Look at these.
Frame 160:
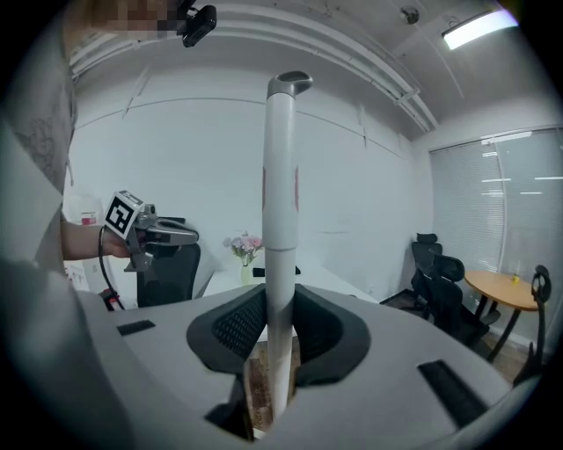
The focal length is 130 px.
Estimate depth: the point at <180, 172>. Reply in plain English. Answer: 0.728 m from the camera.
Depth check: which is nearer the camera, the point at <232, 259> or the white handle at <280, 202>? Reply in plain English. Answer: Closer: the white handle at <280, 202>
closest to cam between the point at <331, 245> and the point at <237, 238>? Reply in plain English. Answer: The point at <237, 238> is in front.
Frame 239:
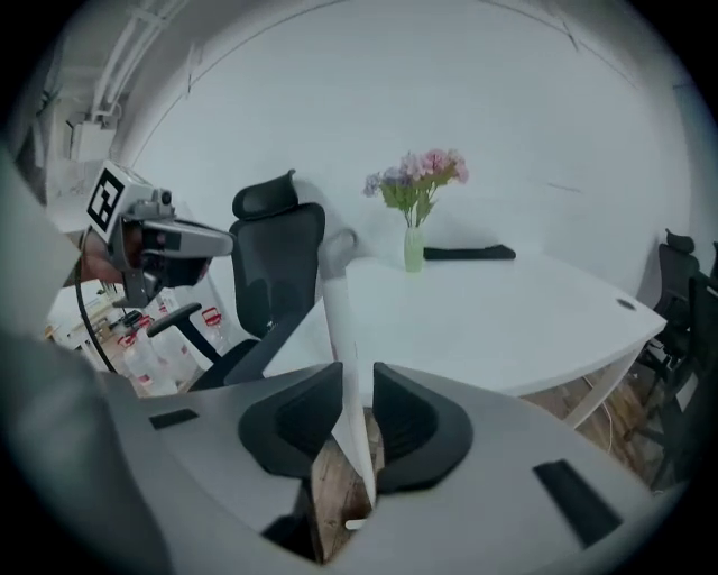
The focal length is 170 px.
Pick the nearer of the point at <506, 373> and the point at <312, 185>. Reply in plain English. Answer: It looks like the point at <506, 373> is nearer.
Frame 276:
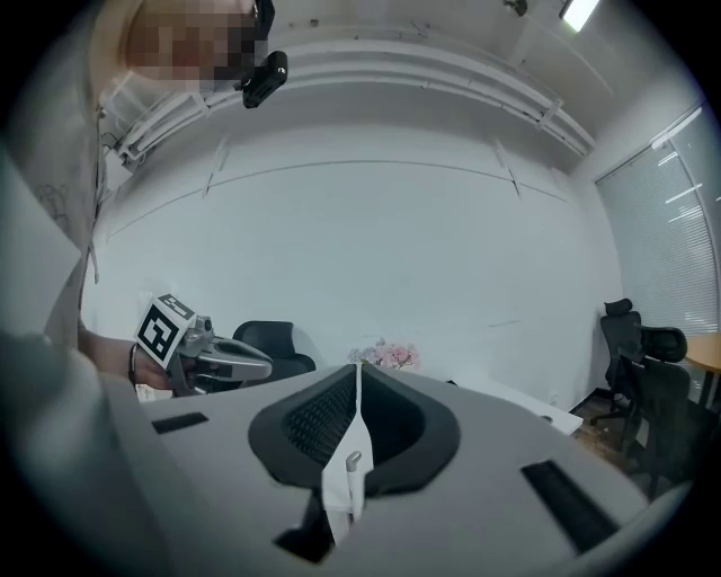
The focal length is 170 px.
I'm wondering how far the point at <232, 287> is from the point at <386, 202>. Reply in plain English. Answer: Roughly 0.967 m.
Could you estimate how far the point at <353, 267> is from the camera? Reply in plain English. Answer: I'd estimate 0.828 m.
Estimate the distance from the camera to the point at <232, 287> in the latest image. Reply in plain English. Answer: The camera is 0.800 m from the point at <232, 287> in the latest image.
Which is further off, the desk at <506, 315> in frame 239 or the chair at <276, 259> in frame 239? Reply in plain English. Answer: I'd go with the chair.
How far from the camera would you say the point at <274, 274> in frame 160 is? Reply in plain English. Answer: About 0.089 m.
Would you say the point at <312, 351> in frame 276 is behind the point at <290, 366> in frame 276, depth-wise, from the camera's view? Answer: Yes.
